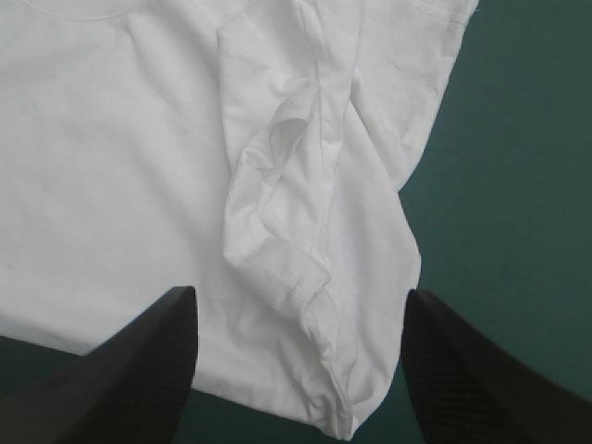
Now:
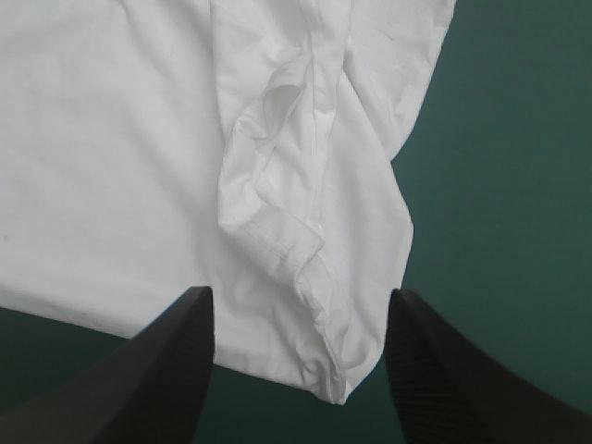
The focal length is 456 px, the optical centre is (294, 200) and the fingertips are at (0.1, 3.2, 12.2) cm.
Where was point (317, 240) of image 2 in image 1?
[324, 274]
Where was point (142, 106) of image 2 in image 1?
[149, 135]
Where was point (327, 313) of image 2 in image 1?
[334, 348]
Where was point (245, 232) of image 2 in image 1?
[251, 265]
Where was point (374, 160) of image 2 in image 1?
[381, 190]
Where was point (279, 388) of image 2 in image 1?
[285, 422]
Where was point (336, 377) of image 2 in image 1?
[343, 414]
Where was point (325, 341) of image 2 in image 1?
[331, 377]
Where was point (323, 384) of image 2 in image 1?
[329, 420]
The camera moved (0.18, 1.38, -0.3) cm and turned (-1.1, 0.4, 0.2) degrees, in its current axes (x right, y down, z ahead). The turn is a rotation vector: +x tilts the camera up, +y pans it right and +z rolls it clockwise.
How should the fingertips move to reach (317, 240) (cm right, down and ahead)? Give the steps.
Match in image 1: (324, 274)
Lens distortion: small
Without the rotation = (324, 274) rotated by (1.1, -0.4, -0.2) degrees = (321, 265)
Parallax in y = 265 - 240 = 25 px
Pixels from centre = 265 - 200 = 65 px
Depth = (focal length × move down - pixels from centre × move ahead) / parallax = (456 × 1.38 - 65 × (-0.3)) / 25 = (629.28 - (-19.5)) / 25 = 648.78 / 25 = 26.0 cm
Right of the camera = (x - centre x) × depth / focal length = (317 - 294) × 26.0 / 456 = 1.3 cm
Down from the camera = (y - centre y) × depth / focal length = (240 - 200) × 26.0 / 456 = 2.3 cm
From the fingertips = (right, down, depth) - fingertips = (1.3, 2.3, 26.0) - (0.1, 3.2, 12.2) = (1.2, -0.9, 13.8) cm
Between the fingers? no
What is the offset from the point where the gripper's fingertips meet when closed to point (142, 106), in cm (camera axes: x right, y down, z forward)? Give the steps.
Match in image 1: (149, 135)
Lens distortion: small
Without the rotation = (149, 135) rotated by (1.1, -0.4, -0.2) degrees = (145, 126)
Parallax in y = 126 - 106 = 20 px
Pixels from centre = 126 - 200 = -74 px
Depth = (focal length × move down - pixels from centre × move ahead) / parallax = (456 × 1.38 - (-74) × (-0.3)) / 20 = (629.28 - 22.2) / 20 = 607.08 / 20 = 30.4 cm
Right of the camera = (x - centre x) × depth / focal length = (142 - 294) × 30.4 / 456 = -10.1 cm
Down from the camera = (y - centre y) × depth / focal length = (106 - 200) × 30.4 / 456 = -6.3 cm
From the fingertips = (right, down, depth) - fingertips = (-10.1, -6.3, 30.4) - (0.1, 3.2, 12.2) = (-10.2, -9.5, 18.2) cm
Between the fingers? no
